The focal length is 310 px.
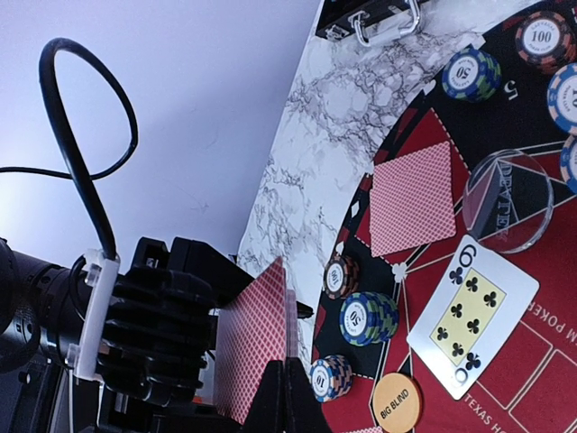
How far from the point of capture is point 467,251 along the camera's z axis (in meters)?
0.173

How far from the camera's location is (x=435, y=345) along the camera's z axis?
0.177 meters

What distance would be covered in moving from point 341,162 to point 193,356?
302mm

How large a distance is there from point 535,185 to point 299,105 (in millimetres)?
406

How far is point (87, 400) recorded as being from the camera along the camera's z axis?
74.0 cm

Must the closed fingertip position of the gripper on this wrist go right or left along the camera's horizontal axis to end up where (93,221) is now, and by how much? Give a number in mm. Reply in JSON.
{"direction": "left", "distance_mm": 51}

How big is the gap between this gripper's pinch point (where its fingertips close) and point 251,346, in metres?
0.033

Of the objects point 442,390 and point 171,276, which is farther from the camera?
point 442,390

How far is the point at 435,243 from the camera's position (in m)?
0.199

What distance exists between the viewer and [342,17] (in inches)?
12.77

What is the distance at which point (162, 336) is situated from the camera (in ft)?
0.206

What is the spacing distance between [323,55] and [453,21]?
10.34 inches

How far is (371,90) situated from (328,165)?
0.103 metres

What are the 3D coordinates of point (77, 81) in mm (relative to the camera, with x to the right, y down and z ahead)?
(-383, -250, 465)

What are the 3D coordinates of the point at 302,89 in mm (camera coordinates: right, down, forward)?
(36, -208, 492)

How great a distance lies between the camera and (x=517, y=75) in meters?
0.148

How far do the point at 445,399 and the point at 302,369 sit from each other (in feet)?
0.468

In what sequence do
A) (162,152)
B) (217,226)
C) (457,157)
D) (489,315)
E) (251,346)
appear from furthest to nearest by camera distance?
1. (217,226)
2. (162,152)
3. (457,157)
4. (489,315)
5. (251,346)

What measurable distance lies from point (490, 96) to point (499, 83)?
0.45 inches

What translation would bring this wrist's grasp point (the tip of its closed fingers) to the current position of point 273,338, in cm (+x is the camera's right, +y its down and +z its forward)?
(-0.4, -0.7, 1.4)

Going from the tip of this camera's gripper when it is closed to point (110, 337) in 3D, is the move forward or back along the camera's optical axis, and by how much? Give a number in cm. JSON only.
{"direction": "back", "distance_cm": 2.8}

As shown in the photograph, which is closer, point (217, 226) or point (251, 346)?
point (251, 346)

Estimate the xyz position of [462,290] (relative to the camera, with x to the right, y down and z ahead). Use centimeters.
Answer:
(11.5, 4.8, 17.0)

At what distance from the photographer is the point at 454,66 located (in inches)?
7.13

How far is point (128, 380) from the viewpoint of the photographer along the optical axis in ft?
0.206

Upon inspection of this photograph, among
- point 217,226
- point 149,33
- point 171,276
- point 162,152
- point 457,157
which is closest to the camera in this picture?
point 171,276

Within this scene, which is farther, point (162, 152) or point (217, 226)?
point (217, 226)
